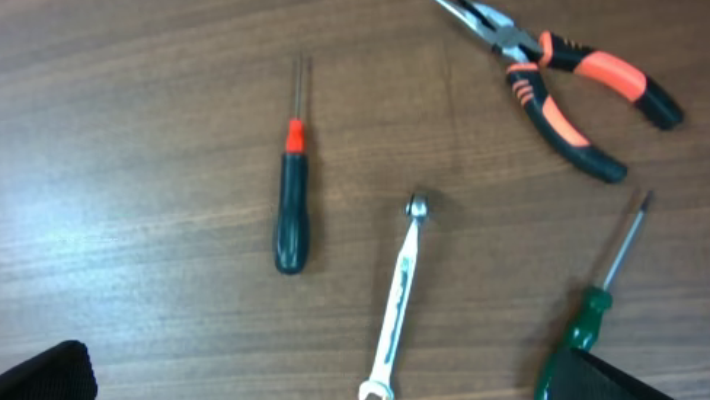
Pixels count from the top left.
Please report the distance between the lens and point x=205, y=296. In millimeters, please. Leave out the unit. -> 303
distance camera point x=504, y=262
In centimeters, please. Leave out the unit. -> 28.8
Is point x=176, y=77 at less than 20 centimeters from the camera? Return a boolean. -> False
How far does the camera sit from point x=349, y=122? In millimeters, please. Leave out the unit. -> 314
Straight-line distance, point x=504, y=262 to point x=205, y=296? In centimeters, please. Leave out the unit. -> 18.8
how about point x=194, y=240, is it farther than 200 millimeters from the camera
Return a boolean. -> True
